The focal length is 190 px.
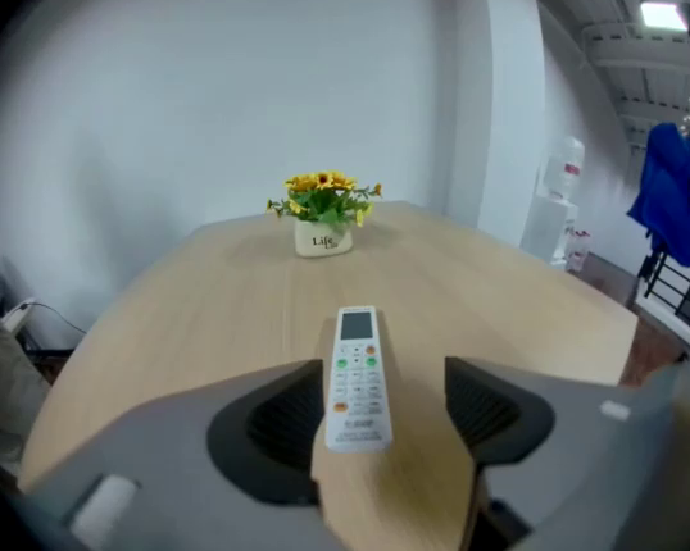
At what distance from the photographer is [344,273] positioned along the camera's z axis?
0.332 m

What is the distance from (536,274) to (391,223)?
0.407 m

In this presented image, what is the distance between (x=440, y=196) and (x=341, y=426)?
42.76 inches

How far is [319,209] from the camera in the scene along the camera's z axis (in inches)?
13.52

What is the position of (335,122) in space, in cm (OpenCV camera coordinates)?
(-5.7, -63.7, 67.8)

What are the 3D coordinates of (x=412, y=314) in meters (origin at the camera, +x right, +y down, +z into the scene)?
(0.084, 0.050, 0.231)

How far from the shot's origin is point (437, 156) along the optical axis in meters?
0.799

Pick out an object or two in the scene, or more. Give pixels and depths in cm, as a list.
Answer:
- remote control [355, 376]: 14.8 cm

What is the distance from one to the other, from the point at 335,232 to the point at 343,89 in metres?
0.722

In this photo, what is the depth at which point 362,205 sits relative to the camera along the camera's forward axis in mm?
359

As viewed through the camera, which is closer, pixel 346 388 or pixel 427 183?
pixel 346 388

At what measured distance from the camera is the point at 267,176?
74.7 centimetres

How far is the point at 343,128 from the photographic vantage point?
696 mm

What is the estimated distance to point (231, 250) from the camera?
46.6 centimetres

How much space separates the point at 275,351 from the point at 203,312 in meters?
0.155

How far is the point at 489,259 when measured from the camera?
1.090 ft

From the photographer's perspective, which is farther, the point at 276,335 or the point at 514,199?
the point at 514,199

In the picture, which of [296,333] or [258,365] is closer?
[258,365]
